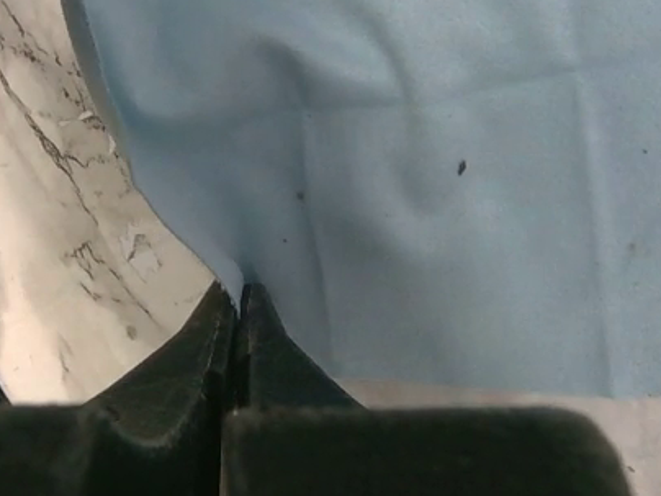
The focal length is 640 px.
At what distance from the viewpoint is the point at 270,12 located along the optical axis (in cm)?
12.4

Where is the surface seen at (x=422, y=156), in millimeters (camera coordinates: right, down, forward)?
(18, -18, 125)

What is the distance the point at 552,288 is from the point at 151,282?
0.096 metres

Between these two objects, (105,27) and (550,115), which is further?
(105,27)

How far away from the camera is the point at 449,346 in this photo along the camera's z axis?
139 millimetres

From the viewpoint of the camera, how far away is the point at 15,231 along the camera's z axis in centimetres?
17.8

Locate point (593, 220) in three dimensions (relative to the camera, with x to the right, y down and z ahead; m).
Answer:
(0.046, -0.005, 0.117)

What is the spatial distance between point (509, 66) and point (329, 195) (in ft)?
0.143

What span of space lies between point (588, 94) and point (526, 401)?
0.207ft

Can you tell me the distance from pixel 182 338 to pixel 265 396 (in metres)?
0.029

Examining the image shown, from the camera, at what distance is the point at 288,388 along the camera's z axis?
8.4cm

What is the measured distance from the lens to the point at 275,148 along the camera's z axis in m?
0.136

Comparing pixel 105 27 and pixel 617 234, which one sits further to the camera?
pixel 105 27

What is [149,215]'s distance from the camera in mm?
156

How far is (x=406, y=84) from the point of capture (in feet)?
0.395

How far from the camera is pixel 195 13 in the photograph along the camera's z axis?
5.11 inches

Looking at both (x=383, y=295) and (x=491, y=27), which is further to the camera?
(x=383, y=295)

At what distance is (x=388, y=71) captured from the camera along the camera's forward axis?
4.75 inches

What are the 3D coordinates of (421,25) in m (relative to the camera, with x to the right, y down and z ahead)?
(0.016, -0.040, 0.116)

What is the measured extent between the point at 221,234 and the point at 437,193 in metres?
0.053

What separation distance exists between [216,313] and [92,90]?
69mm
